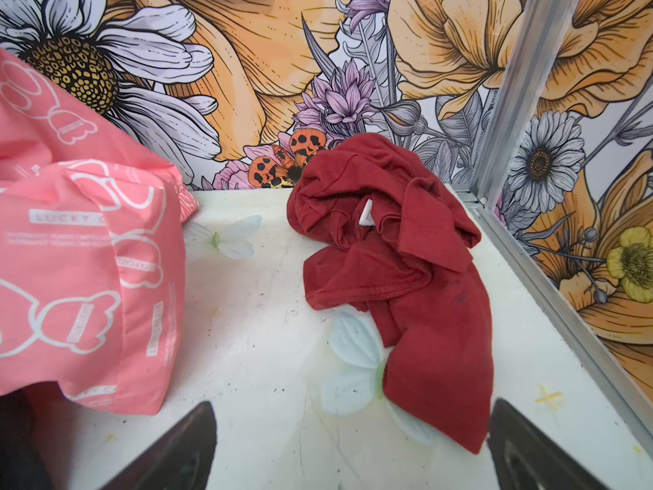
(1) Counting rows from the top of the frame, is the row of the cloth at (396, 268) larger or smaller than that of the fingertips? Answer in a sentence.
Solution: The row number is smaller for the cloth at (396, 268).
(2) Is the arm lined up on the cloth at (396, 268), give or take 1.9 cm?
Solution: No
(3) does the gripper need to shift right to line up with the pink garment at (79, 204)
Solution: No
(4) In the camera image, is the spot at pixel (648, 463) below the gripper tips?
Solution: Yes.
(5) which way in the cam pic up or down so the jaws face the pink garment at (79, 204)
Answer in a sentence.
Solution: I'd say up.
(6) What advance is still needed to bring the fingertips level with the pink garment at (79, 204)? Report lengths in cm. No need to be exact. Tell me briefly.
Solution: 6 cm in the pointing direction.
